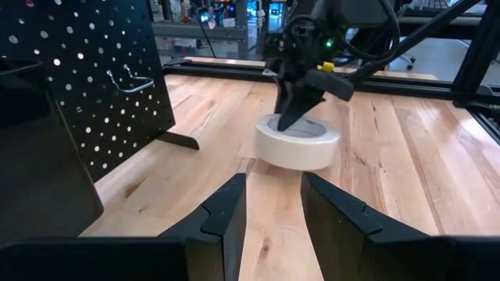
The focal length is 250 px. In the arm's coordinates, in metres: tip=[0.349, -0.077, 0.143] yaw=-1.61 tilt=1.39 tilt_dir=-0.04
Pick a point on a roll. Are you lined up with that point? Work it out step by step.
Roll: pixel (299, 140)
Going straight down, the gripper lands: below the picture
Gap right in the picture ≈ 0.048 m
Gap up in the picture ≈ 0.176 m
Picture right, in the arm's axes = (cos(yaw), sin(yaw)) = (cos(-1.61), sin(-1.61)) = (-0.039, -0.999)
Picture up, in the arm's axes = (-sin(yaw), cos(yaw)) = (0.999, -0.039)
Move = gap right · picture right + gap up · picture up = 0.048 · (-0.039, -0.999) + 0.176 · (0.999, -0.039) = (0.174, -0.055) m
New position = tip + move = (0.349, -0.077) + (0.174, -0.055) = (0.523, -0.132) m
Length of the move = √(0.174² + (-0.055)²) = 0.182 m
Lined up (within 0.02 m)? 0.182 ≥ 0.02, so no
